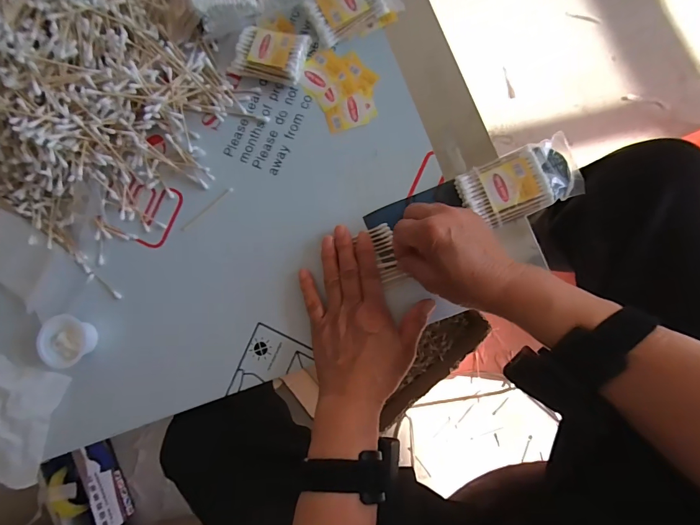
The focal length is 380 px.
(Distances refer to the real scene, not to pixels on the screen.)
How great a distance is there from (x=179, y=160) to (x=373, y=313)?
0.271 m

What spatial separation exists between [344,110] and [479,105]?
562 millimetres

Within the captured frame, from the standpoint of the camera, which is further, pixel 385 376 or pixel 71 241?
pixel 71 241

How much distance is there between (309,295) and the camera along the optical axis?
37.5cm

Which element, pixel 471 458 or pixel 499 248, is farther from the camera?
pixel 471 458

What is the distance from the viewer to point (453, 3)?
887 millimetres

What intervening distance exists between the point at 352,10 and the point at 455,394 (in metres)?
0.704

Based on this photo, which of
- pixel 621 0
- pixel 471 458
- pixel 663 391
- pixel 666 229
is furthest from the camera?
pixel 621 0

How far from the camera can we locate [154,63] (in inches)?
15.92

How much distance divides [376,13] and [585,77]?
653mm

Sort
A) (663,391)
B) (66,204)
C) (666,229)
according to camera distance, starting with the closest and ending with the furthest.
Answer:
(663,391) → (666,229) → (66,204)

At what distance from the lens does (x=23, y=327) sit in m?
0.417

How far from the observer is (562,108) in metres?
0.824

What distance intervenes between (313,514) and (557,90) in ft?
3.013

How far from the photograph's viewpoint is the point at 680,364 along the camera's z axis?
0.721 ft

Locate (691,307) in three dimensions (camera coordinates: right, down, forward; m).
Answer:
(0.269, 0.036, 0.299)

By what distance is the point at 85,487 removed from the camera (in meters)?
0.779

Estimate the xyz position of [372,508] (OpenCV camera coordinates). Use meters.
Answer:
(0.016, 0.184, 0.283)

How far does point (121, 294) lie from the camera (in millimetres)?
417

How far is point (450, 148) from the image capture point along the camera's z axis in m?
0.383

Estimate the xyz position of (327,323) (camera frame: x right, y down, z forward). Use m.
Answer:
(-0.021, 0.057, 0.360)

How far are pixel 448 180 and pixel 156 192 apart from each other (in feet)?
1.036

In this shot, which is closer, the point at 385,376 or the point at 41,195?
the point at 385,376
